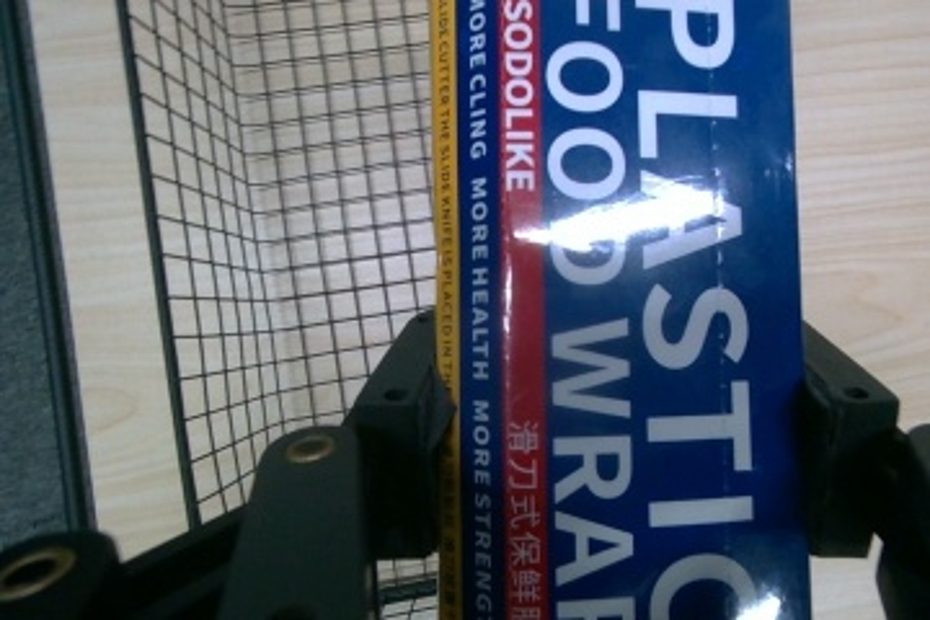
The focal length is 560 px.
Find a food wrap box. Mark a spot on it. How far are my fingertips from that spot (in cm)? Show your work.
Where the fingertips would meet: pixel (595, 347), depth ≈ 11.4 cm
Food wrap box: pixel (621, 316), depth ≈ 6.5 cm
Ahead = object depth - fingertip depth = 6.5 - 11.4 = -4.9 cm
Right of the fingertips ≈ -0.1 cm
Down from the fingertips ≈ -0.7 cm
Straight-line distance = sqrt(ahead^2 + right^2 + down^2) = sqrt((-4.9)^2 + (-0.1)^2 + (-0.7)^2) = 5.0 cm
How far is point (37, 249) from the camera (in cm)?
13.7
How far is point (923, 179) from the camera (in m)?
0.265
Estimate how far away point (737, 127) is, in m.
0.068
